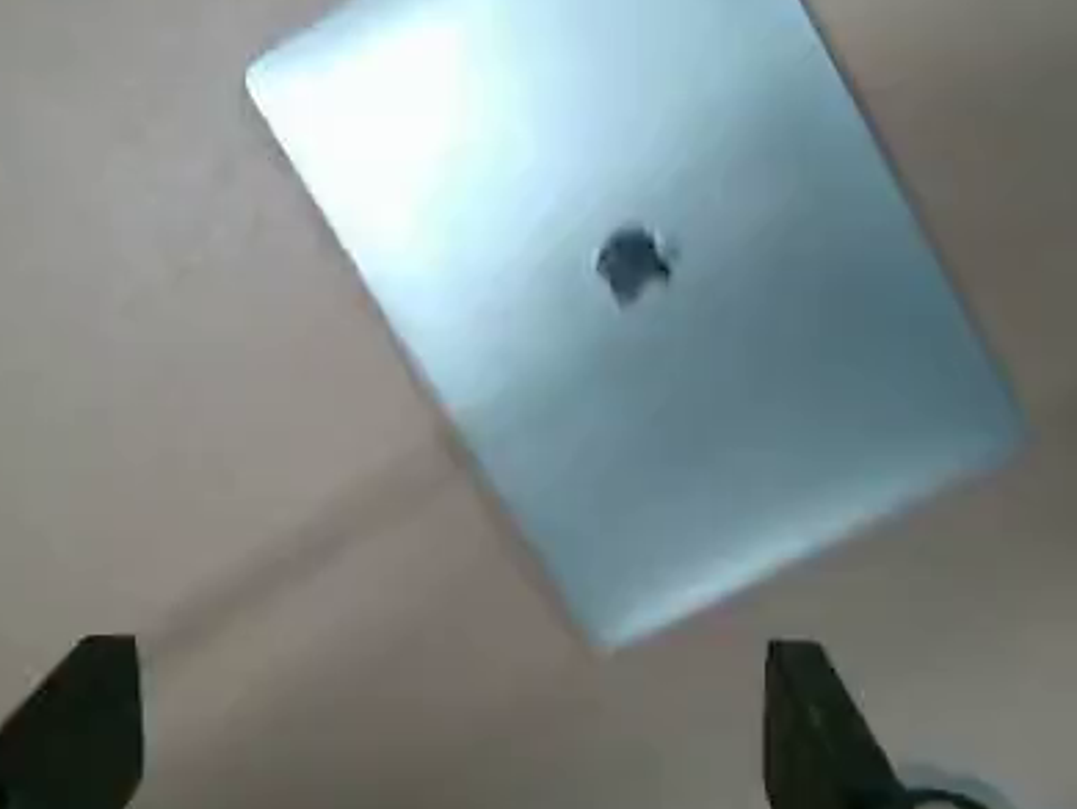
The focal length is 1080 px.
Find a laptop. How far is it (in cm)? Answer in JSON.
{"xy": [639, 227], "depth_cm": 46.4}
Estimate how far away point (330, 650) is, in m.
0.52
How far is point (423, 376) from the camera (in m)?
0.49
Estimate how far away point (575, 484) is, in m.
0.49
